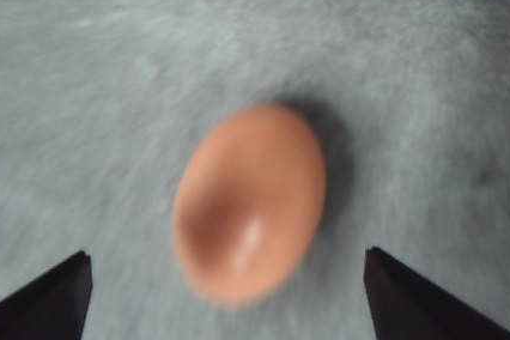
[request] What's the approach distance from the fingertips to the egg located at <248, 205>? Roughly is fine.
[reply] about 0.03 metres
